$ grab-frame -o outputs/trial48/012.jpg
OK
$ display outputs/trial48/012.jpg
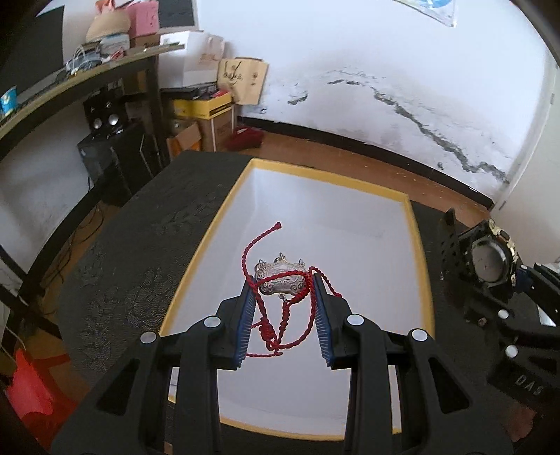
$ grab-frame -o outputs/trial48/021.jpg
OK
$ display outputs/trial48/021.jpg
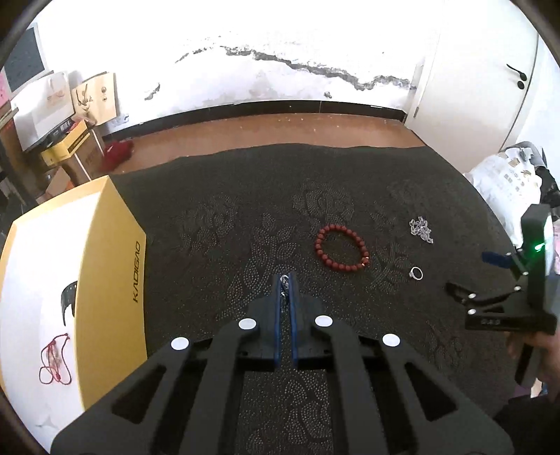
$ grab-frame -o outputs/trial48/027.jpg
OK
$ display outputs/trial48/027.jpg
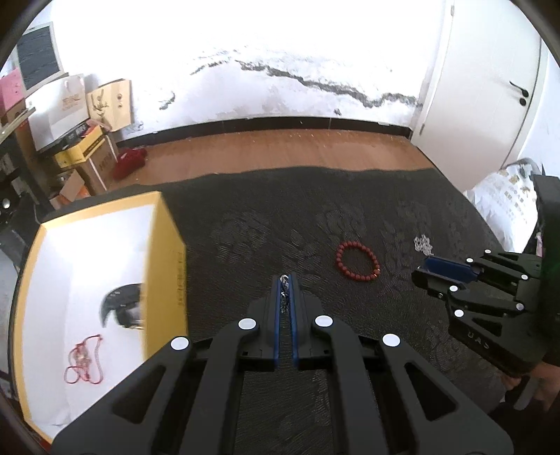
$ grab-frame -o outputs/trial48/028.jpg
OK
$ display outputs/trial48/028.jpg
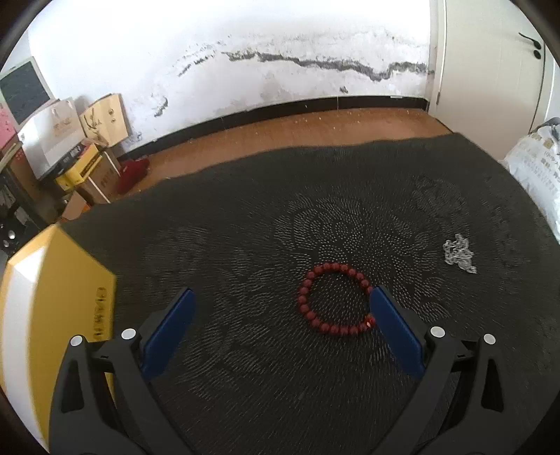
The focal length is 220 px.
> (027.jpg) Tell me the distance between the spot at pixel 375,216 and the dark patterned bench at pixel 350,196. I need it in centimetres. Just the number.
5.9
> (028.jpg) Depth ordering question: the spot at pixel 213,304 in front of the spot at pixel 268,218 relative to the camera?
Yes
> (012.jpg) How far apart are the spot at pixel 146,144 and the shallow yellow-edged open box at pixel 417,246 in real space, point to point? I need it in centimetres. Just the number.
109.0
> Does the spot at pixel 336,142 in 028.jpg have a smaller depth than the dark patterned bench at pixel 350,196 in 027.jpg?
No
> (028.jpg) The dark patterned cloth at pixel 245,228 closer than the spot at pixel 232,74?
Yes
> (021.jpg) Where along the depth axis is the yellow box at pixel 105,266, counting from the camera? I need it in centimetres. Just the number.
13.6
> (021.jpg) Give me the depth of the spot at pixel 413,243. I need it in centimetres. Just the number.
25.7
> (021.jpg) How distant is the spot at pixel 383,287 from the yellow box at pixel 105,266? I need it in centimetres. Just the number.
28.3
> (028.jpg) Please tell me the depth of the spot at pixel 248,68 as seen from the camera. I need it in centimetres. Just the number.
101.7
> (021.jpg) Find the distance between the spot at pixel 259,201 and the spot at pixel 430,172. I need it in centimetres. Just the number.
36.8
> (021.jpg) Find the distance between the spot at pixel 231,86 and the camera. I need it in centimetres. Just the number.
115.2
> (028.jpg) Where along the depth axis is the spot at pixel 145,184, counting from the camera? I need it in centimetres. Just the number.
110.3
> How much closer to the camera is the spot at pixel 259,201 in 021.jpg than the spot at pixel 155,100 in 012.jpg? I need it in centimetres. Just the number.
33.6
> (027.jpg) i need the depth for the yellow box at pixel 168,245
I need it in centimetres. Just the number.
21.9
